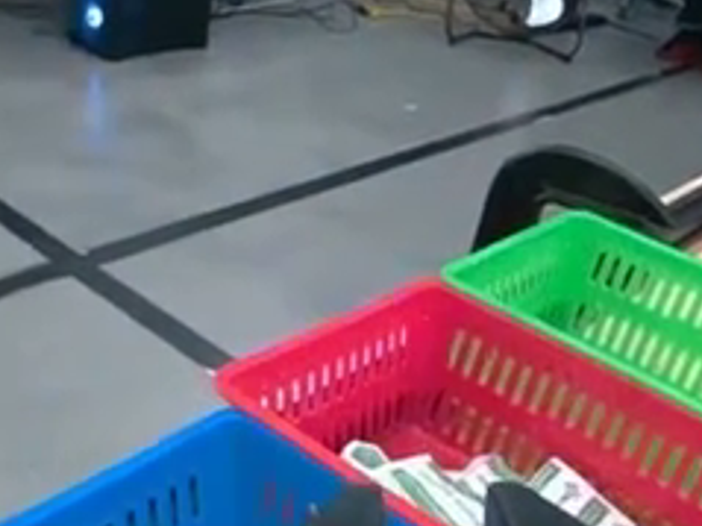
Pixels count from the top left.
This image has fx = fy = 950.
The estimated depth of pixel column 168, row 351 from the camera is 1.91 m.
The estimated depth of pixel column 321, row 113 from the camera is 3.29 m.
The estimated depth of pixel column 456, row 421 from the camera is 0.34 m.
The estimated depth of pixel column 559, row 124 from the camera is 3.38 m.
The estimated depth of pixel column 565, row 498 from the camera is 0.30 m.
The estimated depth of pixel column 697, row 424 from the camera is 0.29 m.
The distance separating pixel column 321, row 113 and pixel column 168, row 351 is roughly 1.57 m.
